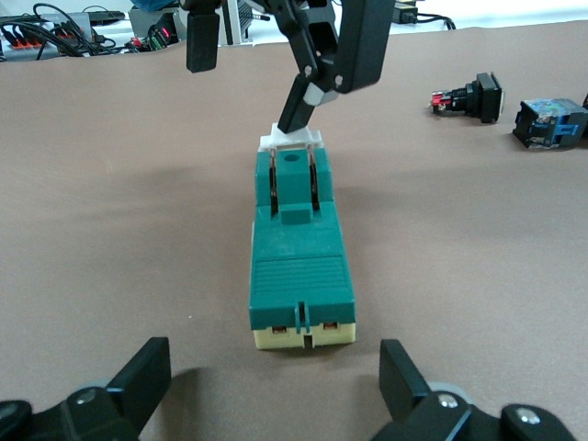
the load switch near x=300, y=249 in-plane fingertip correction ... Right 1.2 centimeters, up 5.1 centimeters.
